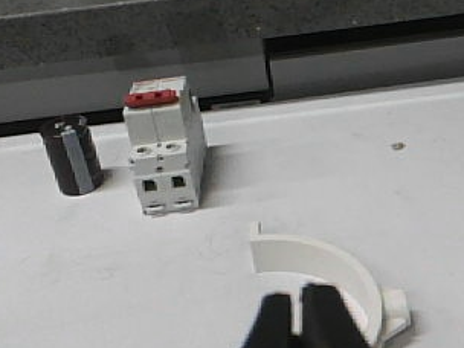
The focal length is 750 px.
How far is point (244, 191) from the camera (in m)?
0.47
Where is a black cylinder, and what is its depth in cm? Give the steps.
Position in the image: (66, 136)
Edges: (60, 118), (85, 192)
Size in the image = √((85 − 60)² + (192 − 118)²) = 78 px
Physical size ≈ 5.0 cm
Depth = focal length × physical size ÷ size in the image = 750 × 5.0 ÷ 78 = 48.1 cm
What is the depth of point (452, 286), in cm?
37.4
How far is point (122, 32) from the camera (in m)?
0.53
